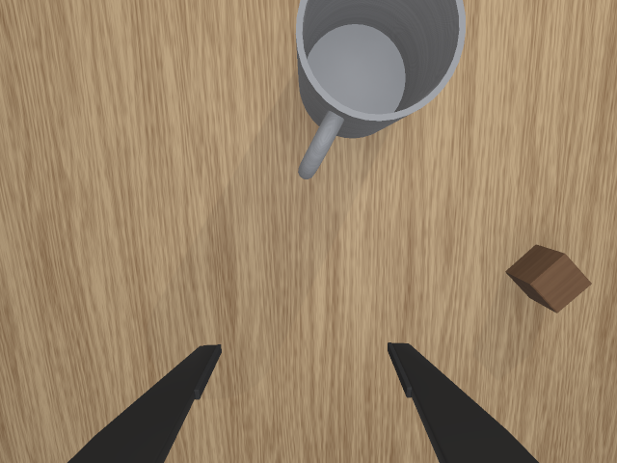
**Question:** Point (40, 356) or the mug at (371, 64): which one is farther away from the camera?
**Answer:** Probably point (40, 356).

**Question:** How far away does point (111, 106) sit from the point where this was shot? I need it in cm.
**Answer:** It's roughly 23.5 centimetres from the lens.

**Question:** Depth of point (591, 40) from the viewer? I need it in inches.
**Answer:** Point (591, 40) sits about 9.1 inches away.

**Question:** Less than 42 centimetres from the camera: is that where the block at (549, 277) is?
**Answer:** yes

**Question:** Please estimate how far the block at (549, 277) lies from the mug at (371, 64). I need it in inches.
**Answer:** The distance is about 7.5 inches.

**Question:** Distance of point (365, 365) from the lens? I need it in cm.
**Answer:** About 27.4 centimetres from the camera.

